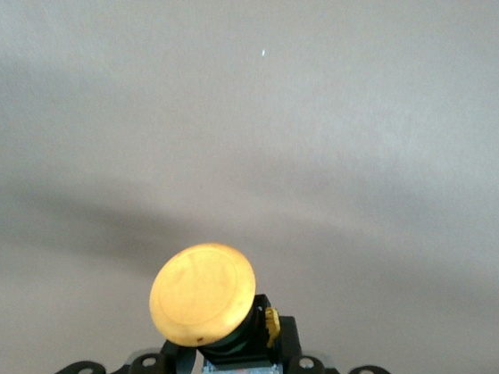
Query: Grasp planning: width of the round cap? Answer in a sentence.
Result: It's about 0.037 m across.
